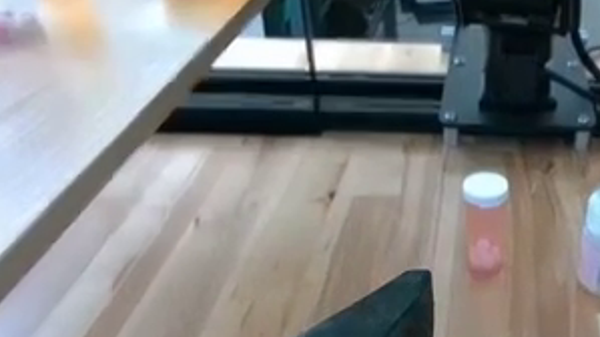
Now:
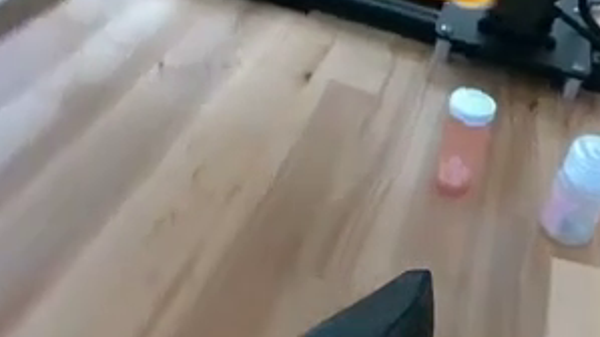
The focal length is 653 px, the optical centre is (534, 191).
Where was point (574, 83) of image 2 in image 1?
[584, 135]
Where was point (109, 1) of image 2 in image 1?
[143, 172]
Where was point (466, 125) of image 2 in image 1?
[482, 208]
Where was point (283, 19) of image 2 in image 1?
[299, 147]
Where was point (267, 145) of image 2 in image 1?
[306, 272]
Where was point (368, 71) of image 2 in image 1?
[386, 176]
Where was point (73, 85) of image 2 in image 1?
[122, 260]
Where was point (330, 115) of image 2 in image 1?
[358, 228]
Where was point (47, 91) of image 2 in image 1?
[101, 271]
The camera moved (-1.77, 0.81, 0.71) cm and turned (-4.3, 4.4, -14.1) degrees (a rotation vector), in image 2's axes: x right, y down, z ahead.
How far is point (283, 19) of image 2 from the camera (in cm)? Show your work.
Match in image 1: (299, 147)
Lens distortion: small
Without the rotation = (299, 147) rotated by (4.3, -4.4, 14.1) degrees = (263, 31)
Parallax in x = 263 - 283 = -20 px
Pixels from centre = 263 - 534 = -271 px
Depth = (focal length · move right - pixels from centre · move ahead) / parallax = (653 · (-1.77) - (-271) · 0.71) / (-20) = (-1155.81 - (-192.41)) / (-20) = -963.4 / (-20) = 48.2 cm
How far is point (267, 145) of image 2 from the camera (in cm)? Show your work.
Match in image 1: (306, 272)
Lens distortion: small
Without the rotation = (306, 272) rotated by (4.3, -4.4, 14.1) degrees = (242, 159)
Parallax in x = 242 - 267 = -25 px
Pixels from centre = 242 - 534 = -292 px
Depth = (focal length · move right - pixels from centre · move ahead) / parallax = (653 · (-1.77) - (-292) · 0.71) / (-25) = (-1155.81 - (-207.32)) / (-25) = -948.49 / (-25) = 37.9 cm
